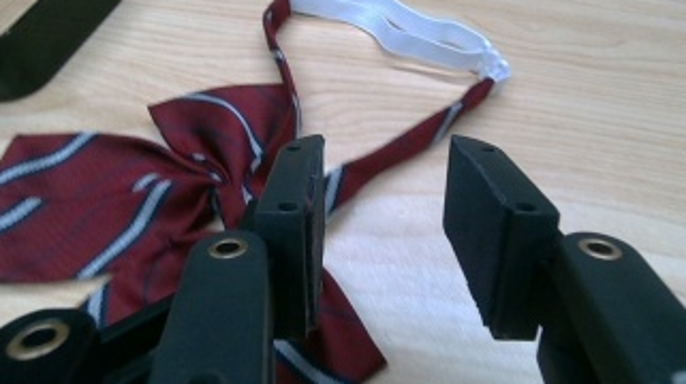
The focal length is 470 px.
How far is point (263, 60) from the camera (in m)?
0.215
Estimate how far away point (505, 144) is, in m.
0.185
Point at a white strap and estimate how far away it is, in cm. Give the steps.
Location: (437, 41)
Edges: (389, 49), (406, 7)
Size in the image = sqrt((406 - 389)^2 + (49 - 7)^2) = 45 px
True size ≈ 2.2 cm
Depth = focal length * true size / size in the image = 470 * 2.2 / 45 = 23.0 cm
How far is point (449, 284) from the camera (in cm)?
15.1
